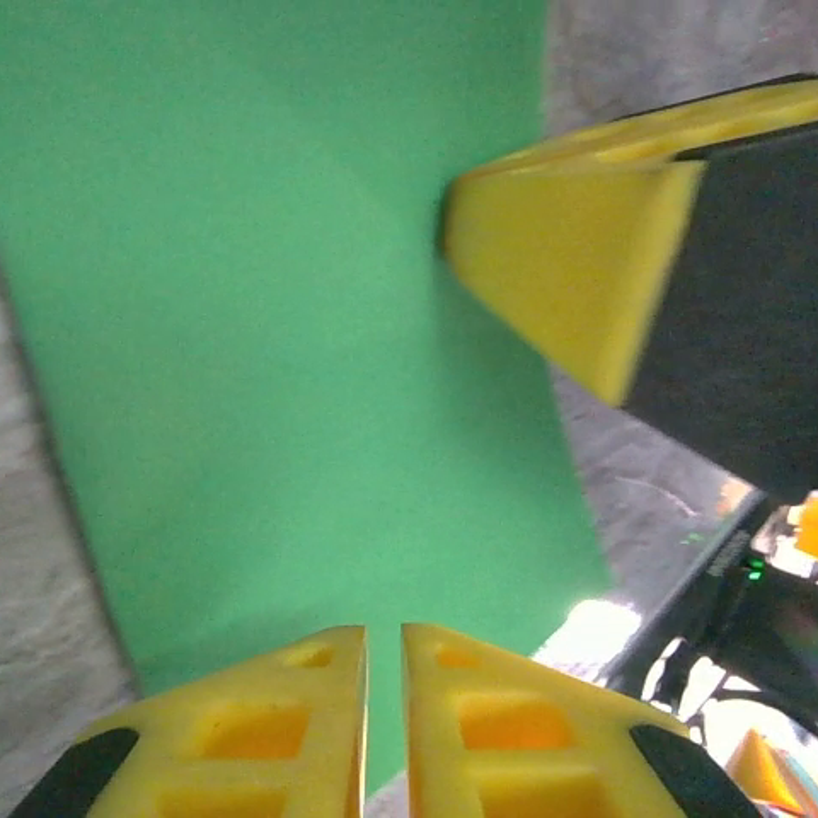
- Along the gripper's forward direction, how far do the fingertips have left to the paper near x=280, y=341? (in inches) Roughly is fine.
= 1
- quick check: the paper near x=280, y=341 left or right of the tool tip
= left
